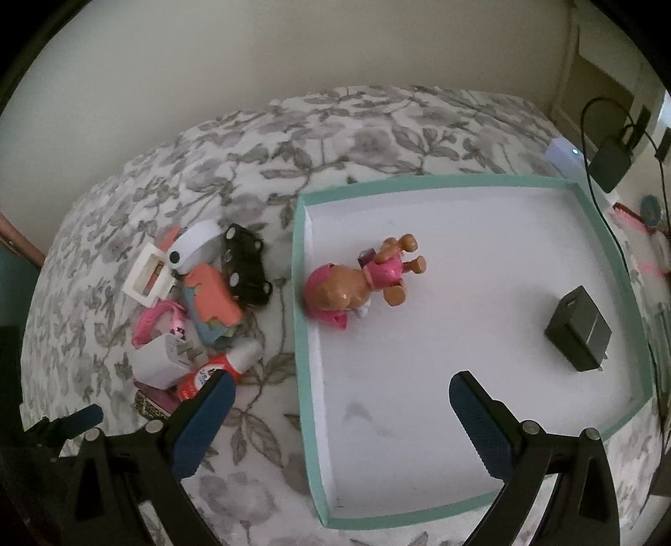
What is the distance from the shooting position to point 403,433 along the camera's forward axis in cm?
14.3

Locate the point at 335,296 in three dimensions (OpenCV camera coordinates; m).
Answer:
(-0.003, 0.000, 0.141)

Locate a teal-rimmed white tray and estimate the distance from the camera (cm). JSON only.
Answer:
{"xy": [300, 294], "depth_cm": 16.5}

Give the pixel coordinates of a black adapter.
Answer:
(578, 334)

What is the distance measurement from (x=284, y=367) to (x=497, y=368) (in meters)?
0.15

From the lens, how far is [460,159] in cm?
23.0

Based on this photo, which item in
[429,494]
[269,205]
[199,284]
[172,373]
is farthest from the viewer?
[269,205]

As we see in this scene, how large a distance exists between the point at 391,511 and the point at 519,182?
0.927 feet

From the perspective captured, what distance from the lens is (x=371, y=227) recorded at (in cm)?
20.4

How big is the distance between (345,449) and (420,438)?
4.9 cm

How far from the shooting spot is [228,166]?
0.28 meters

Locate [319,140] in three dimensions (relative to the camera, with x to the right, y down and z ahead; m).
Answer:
(-0.024, -0.180, 0.259)

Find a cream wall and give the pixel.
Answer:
[294,51]

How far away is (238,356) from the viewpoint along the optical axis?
16.6 centimetres

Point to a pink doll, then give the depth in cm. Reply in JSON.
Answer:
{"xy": [360, 279], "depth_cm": 14.9}

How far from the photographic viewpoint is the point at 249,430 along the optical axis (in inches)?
6.26

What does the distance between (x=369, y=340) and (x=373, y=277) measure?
45 millimetres

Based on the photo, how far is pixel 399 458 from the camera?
13.7 centimetres

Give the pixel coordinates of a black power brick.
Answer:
[610, 161]

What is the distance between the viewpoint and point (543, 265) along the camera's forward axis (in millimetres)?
169

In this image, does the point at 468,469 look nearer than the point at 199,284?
Yes

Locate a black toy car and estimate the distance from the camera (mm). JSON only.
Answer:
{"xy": [246, 269], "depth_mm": 182}

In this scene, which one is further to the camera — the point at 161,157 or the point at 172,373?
the point at 161,157
